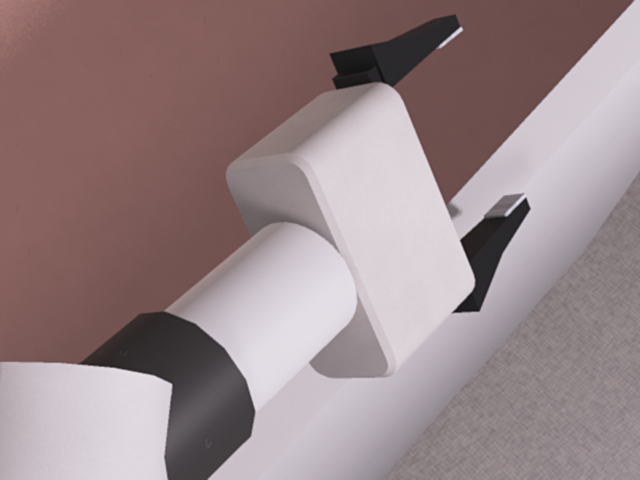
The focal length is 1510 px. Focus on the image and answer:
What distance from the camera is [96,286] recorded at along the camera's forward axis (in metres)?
0.99

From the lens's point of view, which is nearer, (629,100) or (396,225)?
(396,225)

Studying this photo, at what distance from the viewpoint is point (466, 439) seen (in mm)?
1809

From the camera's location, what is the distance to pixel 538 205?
0.81 metres

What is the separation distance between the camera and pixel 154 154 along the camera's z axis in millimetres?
1010

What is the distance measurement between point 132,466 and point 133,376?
26 mm

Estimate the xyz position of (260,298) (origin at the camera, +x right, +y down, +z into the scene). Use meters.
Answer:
(-0.020, 0.020, 0.506)

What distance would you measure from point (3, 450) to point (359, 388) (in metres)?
0.32

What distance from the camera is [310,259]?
524mm

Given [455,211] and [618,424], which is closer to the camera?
[455,211]

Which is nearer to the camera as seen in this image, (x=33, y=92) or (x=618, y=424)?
(x=33, y=92)

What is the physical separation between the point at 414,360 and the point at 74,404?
1.552ft

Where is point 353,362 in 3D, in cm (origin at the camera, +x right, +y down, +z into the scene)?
(1.2, 4.6, 56.1)

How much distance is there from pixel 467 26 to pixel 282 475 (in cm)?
41.9

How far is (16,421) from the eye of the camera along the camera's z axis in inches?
16.82

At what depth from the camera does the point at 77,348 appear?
97.8cm

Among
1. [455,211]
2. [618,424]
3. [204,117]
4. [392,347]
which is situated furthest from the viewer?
[618,424]

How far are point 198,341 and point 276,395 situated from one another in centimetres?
17.8

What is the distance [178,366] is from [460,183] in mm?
555

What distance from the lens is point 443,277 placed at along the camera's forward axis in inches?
22.63

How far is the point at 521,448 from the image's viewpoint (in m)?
1.81

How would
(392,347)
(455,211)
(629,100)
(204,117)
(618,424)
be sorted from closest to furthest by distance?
(392,347)
(455,211)
(629,100)
(204,117)
(618,424)

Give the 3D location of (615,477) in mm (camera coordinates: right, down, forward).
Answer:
(352, 283, 1797)
